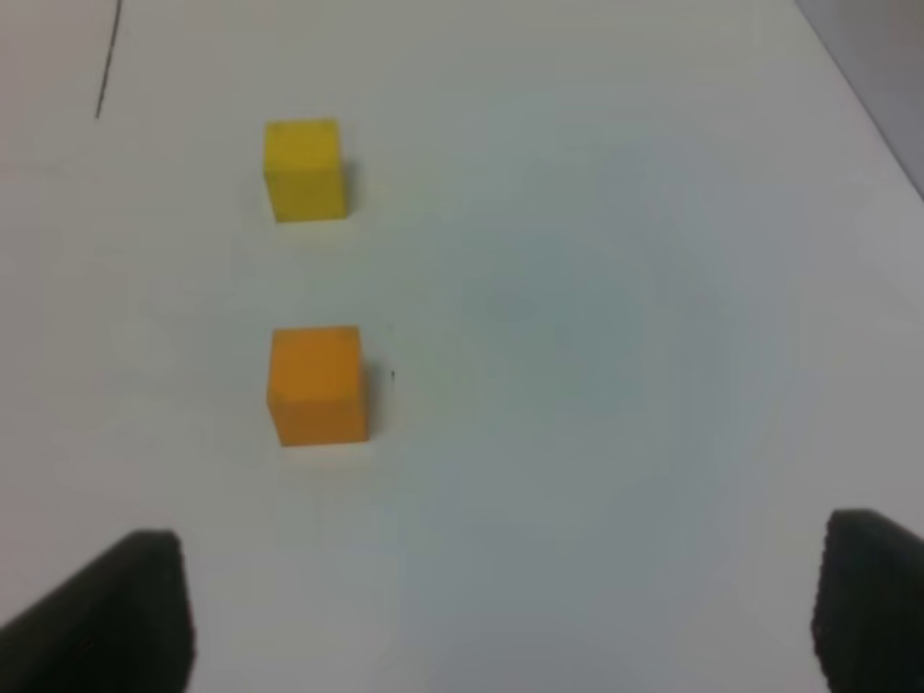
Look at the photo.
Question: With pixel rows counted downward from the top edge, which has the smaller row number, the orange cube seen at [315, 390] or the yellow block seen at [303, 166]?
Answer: The yellow block

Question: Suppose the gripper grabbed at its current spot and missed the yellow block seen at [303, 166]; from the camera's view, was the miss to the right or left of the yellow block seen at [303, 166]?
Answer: Right

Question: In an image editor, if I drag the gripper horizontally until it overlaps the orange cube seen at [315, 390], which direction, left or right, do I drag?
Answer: Left

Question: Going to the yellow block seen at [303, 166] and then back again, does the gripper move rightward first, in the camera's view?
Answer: No

